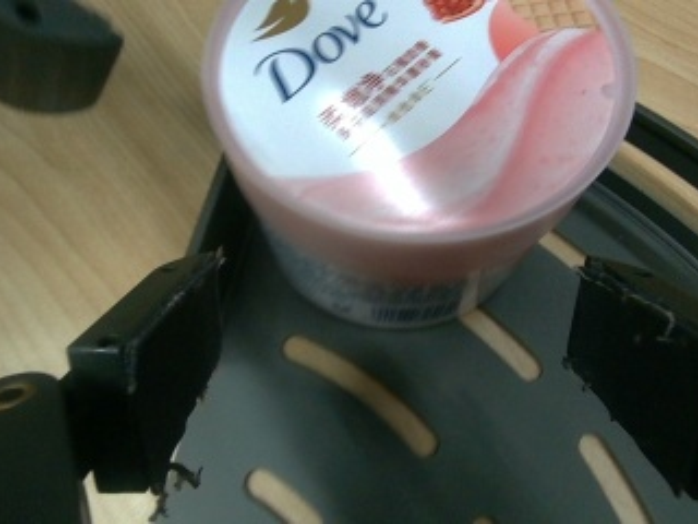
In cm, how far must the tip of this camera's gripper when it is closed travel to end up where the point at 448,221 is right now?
2.7

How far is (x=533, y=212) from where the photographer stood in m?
0.092

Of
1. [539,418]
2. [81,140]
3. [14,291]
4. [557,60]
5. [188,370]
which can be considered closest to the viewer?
[188,370]

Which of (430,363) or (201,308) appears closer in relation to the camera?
(201,308)

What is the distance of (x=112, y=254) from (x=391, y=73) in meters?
0.121

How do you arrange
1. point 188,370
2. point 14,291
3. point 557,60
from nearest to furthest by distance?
1. point 188,370
2. point 557,60
3. point 14,291

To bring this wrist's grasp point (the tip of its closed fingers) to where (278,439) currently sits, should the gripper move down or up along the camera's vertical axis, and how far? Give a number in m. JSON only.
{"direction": "down", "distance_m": 0.047}

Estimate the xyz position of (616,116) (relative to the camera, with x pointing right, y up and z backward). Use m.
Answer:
(0.056, 0.031, -0.099)

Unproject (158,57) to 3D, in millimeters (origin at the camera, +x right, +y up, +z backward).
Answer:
(-83, 89, -205)

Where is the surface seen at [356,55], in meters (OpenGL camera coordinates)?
(0.002, 0.047, -0.107)

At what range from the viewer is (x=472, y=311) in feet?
0.514

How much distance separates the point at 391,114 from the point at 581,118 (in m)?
0.040

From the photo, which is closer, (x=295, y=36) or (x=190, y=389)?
(x=190, y=389)

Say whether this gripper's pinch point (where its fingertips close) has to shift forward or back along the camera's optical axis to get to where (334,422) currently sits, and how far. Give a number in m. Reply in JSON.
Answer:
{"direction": "forward", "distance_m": 0.032}

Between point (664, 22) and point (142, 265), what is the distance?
23.8cm

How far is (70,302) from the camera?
6.42 inches

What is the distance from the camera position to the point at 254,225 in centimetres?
16.6

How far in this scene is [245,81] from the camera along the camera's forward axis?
10.6 cm

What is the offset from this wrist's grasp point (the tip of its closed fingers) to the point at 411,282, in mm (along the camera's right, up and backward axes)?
(6, 2, 3)

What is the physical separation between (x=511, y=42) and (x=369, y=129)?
0.040 m

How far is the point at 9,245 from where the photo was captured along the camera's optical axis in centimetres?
17.3

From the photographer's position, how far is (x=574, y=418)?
5.64 inches

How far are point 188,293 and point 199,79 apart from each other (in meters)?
0.151

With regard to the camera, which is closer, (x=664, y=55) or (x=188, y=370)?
(x=188, y=370)

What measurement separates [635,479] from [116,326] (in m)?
0.145

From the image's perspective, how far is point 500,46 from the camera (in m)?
0.107

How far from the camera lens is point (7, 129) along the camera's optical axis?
0.633 feet
